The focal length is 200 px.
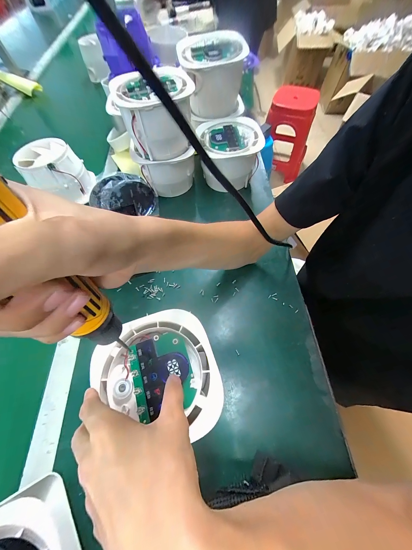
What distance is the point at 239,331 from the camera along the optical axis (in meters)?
0.333

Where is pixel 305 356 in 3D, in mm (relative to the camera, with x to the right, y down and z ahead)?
(158, 129, 310)

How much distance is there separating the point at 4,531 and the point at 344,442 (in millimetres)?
373

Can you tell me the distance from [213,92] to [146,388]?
1.811 ft

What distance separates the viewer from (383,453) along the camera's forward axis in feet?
1.188

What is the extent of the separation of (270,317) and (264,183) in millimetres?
336

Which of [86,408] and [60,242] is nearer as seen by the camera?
[60,242]

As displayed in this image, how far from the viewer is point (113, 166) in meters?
0.520

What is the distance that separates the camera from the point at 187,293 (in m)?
0.360

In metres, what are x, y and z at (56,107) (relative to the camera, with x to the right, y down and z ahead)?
(-0.646, -0.726, 0.849)

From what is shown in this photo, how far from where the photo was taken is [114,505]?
0.111m

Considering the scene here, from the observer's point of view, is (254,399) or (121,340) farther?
(254,399)

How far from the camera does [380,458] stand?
0.358 metres

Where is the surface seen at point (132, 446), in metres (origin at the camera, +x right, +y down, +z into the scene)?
(-0.049, 0.114, 0.130)

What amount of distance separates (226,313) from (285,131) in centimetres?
183.2

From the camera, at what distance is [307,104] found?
1.193 metres

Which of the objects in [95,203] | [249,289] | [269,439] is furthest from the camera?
[95,203]

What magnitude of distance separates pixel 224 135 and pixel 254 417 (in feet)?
1.710

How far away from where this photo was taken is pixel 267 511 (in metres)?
0.143

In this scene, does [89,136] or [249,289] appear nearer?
[249,289]

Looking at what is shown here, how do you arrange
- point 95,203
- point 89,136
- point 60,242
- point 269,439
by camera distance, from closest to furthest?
1. point 60,242
2. point 269,439
3. point 95,203
4. point 89,136

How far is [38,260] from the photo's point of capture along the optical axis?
0.225ft

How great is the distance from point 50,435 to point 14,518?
10.9cm
